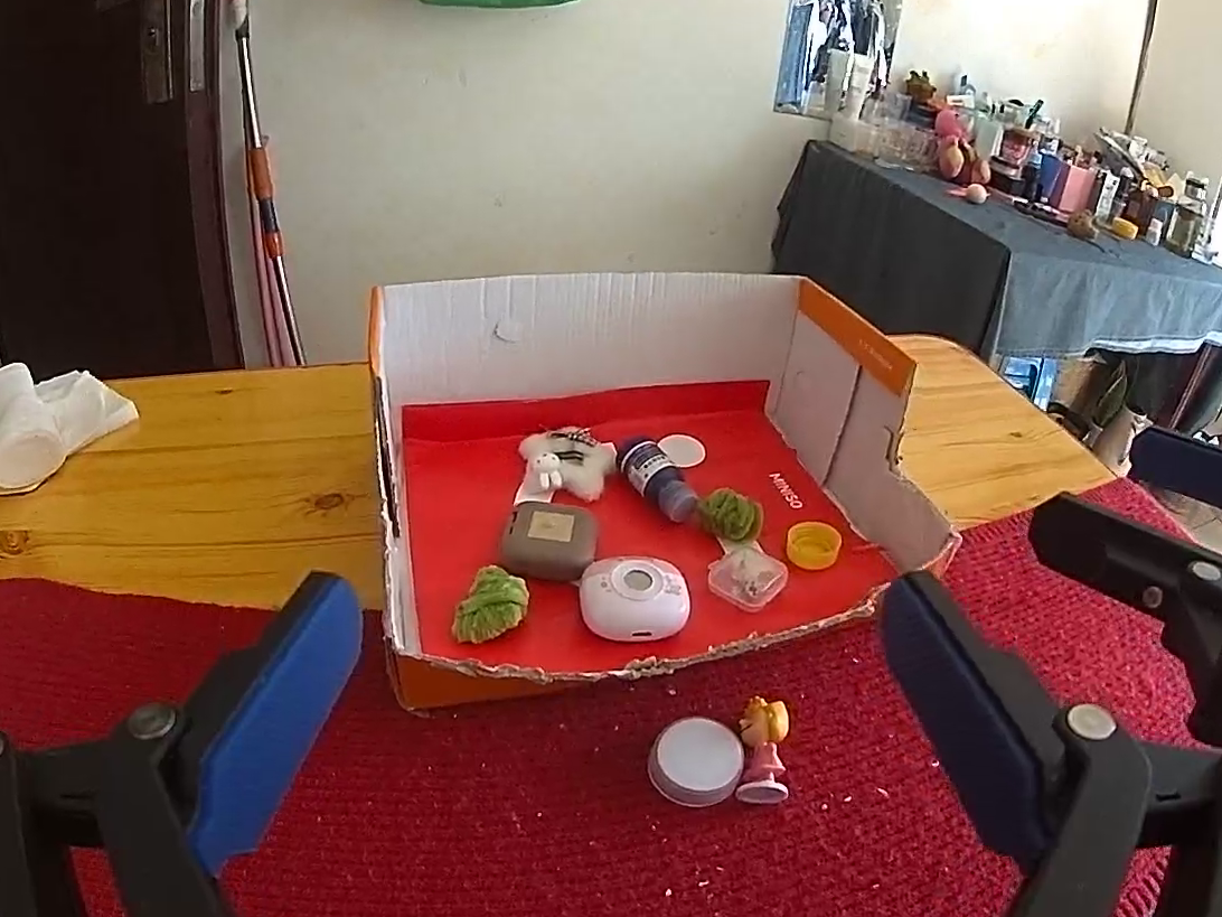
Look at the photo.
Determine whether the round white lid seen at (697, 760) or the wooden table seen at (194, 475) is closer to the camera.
the round white lid
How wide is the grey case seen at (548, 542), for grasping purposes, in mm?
49mm
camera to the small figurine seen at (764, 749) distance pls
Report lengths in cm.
25.4cm
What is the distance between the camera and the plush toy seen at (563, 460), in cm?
41.4cm
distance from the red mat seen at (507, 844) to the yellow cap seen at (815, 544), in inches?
9.1in
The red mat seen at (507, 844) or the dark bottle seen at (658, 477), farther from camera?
the dark bottle
